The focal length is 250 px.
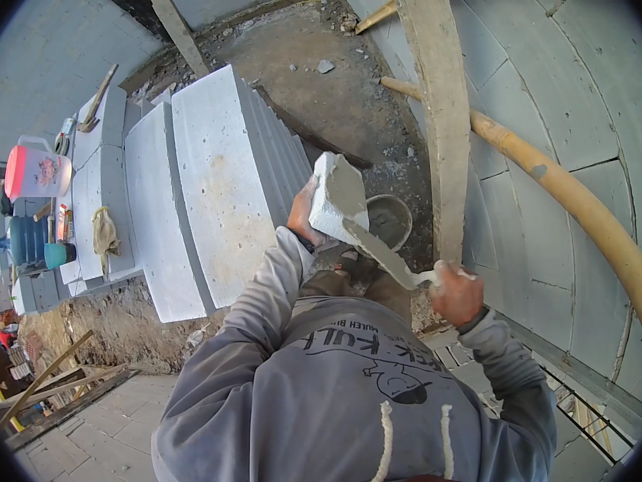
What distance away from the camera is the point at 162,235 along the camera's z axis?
0.534 m

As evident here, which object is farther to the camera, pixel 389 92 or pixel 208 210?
pixel 389 92

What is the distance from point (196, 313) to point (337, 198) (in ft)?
1.430

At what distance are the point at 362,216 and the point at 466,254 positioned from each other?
0.842 meters

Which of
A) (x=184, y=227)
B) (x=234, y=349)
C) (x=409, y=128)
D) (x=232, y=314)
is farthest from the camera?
(x=409, y=128)

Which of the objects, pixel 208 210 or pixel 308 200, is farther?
pixel 208 210

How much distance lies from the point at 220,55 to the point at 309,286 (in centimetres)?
180.8

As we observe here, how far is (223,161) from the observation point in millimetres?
512

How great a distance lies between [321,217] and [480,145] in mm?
655

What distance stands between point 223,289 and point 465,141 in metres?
0.682

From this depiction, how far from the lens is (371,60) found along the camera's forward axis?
1.214 metres

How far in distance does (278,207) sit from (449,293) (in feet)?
1.336

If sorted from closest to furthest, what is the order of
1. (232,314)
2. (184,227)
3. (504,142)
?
1. (232,314)
2. (504,142)
3. (184,227)

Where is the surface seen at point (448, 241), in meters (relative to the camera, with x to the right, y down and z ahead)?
(0.423, 0.004, 0.746)

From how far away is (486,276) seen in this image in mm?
868

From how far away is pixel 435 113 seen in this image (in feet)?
1.495

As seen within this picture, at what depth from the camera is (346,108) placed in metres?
1.256

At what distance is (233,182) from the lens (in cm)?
51.2

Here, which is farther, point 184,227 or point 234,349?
point 184,227

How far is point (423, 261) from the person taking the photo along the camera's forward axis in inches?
50.22

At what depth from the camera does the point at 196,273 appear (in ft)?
1.721

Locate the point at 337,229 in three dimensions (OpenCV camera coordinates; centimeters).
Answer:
(2.8, -1.8, 41.4)

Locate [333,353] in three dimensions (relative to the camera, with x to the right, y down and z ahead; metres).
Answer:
(0.014, 0.131, 0.267)
